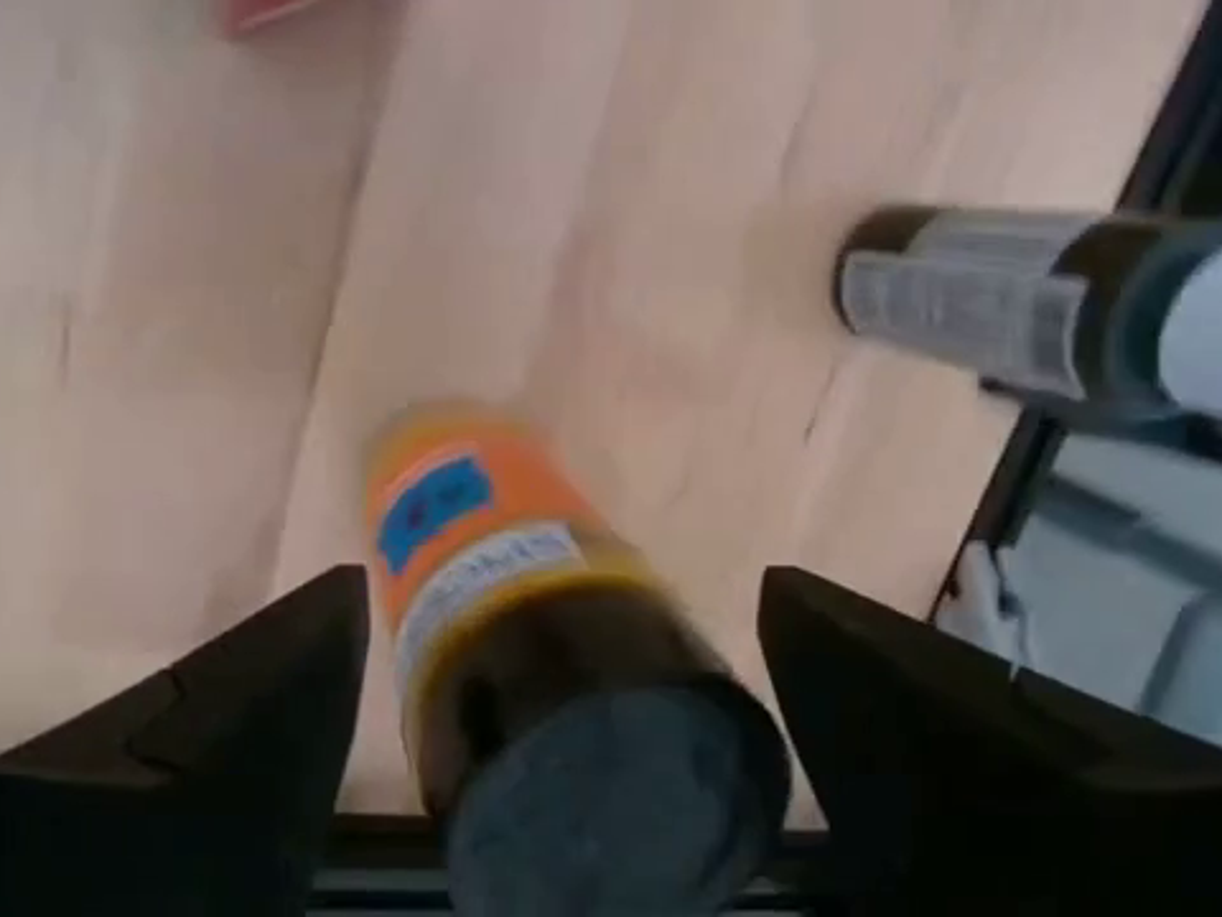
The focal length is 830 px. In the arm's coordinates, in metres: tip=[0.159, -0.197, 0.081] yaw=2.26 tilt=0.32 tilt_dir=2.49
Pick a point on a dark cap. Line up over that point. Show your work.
Dark cap: at (612, 796)
Spot straight below the gripper: (571, 610)
Gap right in the image ≈ 0.000 m
Gap up in the image ≈ -0.018 m
Image right, in the arm's axes = (cos(yaw), sin(yaw)) = (cos(2.26), sin(2.26)) = (-0.636, 0.772)
Image up, in the arm's axes = (-sin(yaw), cos(yaw)) = (-0.772, -0.636)
Move = gap right × image right + gap up × image up = 0.000 × (-0.636, 0.772) + (-0.018) × (-0.772, -0.636) = (0.014, 0.011) m
New position = tip + move = (0.159, -0.197) + (0.014, 0.011) = (0.173, -0.186) m
Distance to move = √(0.014² + 0.011²) = 0.018 m
Lined up before the move (within 0.02 m)? 0.018 < 0.02, so yes
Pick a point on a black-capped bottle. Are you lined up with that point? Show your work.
Black-capped bottle: at (1052, 304)
Spot straight below the gripper: (571, 610)
Gap right in the image ≈ 0.102 m
Gap up in the image ≈ 0.036 m
Image right, in the arm's axes = (cos(yaw), sin(yaw)) = (cos(2.26), sin(2.26)) = (-0.636, 0.772)
Image up, in the arm's axes = (-sin(yaw), cos(yaw)) = (-0.772, -0.636)
Move = gap right × image right + gap up × image up = 0.102 × (-0.636, 0.772) + 0.036 × (-0.772, -0.636) = (-0.093, 0.056) m
New position = tip + move = (0.159, -0.197) + (-0.093, 0.056) = (0.066, -0.141) m
Distance to move = √((-0.093)² + 0.056²) = 0.109 m
Lined up (within 0.02 m)? 0.109 ≥ 0.02, so no
